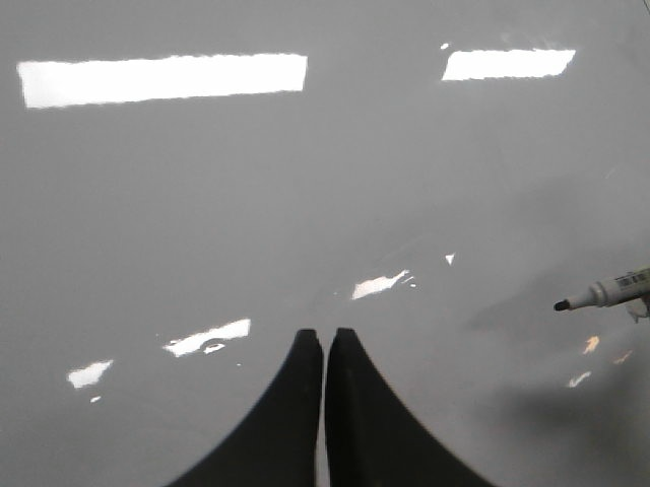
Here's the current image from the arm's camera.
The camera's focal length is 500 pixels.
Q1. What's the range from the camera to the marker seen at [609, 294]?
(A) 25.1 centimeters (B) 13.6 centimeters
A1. (A) 25.1 centimeters

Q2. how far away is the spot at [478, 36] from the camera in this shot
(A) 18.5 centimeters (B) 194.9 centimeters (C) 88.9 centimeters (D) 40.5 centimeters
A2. (D) 40.5 centimeters

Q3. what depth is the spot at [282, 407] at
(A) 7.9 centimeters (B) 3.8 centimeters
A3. (A) 7.9 centimeters

